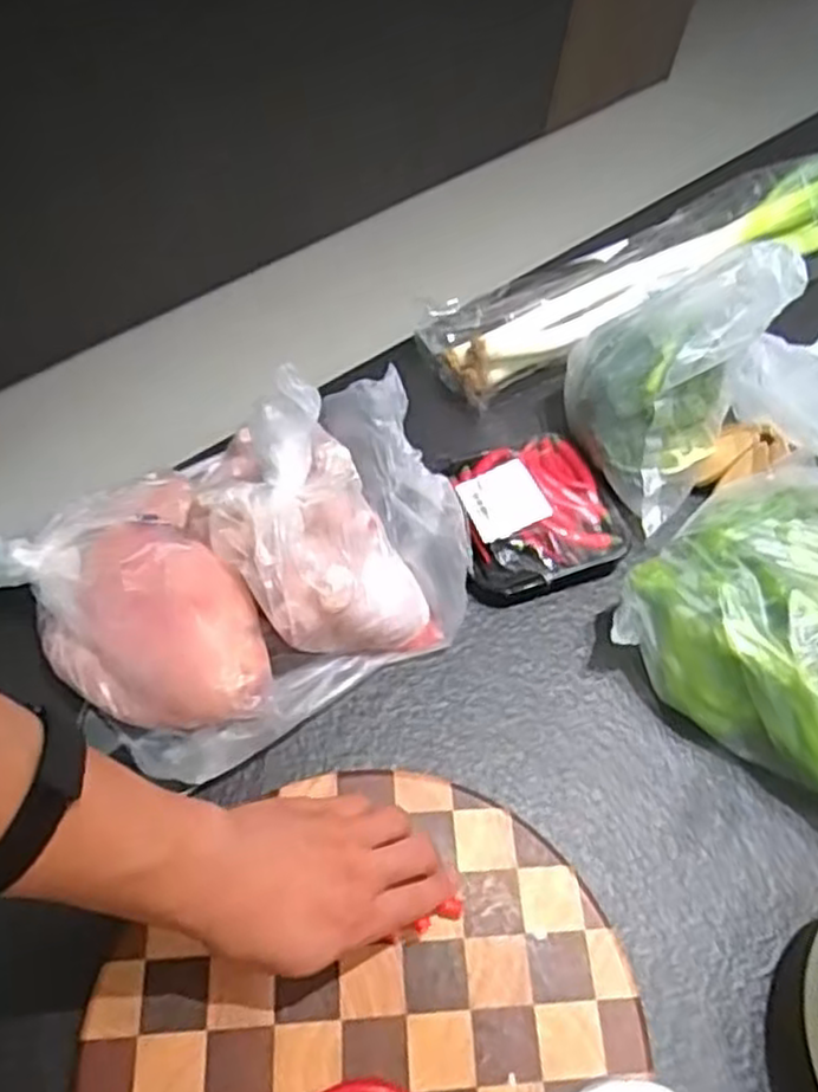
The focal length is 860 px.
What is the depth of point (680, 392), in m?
0.62
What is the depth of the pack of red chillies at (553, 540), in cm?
71.0
